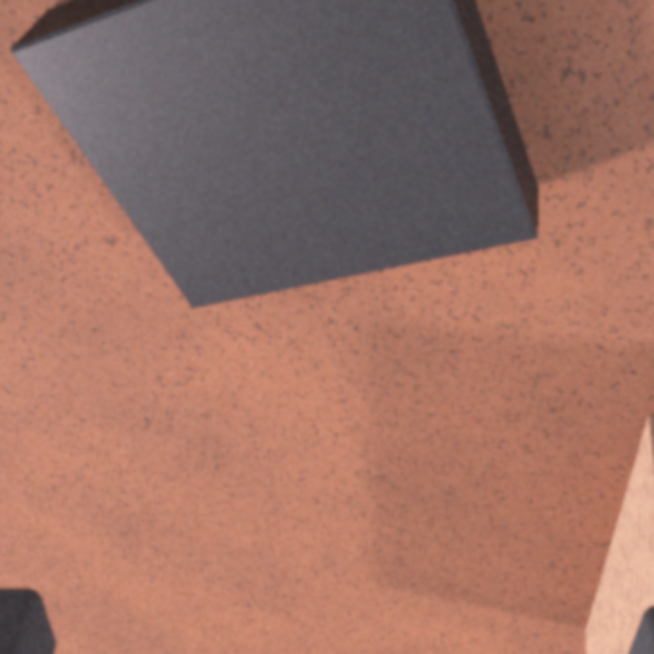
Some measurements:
Q: fingertips to the box at x=296, y=98, forward component along the gripper's pointing direction only?
A: 106 mm
Q: what depth is point x=511, y=116 at
A: 187 mm
Q: Is it a move to the right to line the TCP up with the box at x=296, y=98? Reply YES or NO.
A: NO
